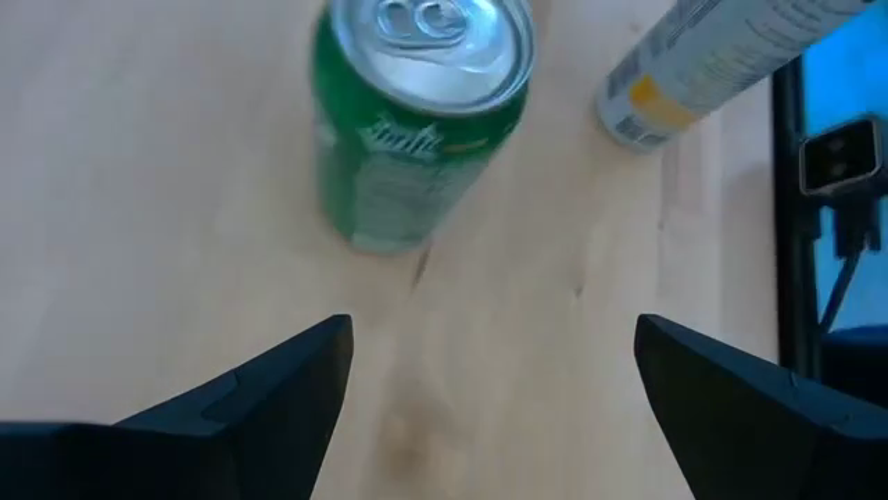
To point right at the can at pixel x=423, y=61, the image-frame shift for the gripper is up.
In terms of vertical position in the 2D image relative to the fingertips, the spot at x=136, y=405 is further down.
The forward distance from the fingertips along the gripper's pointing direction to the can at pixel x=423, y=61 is 3 cm.
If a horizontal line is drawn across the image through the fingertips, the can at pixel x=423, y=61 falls above it.
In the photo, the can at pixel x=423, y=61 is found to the left of the gripper.
